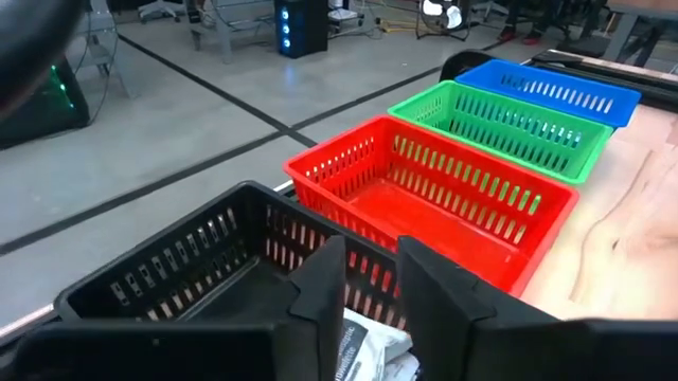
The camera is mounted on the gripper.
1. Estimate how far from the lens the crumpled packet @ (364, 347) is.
6.4 in.
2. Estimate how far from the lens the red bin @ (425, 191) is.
11.0 in.
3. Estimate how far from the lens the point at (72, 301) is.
5.8 in.
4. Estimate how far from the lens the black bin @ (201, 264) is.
7.8 in.
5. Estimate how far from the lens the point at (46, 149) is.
77.5 in.
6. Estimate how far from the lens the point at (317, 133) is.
85.5 in.
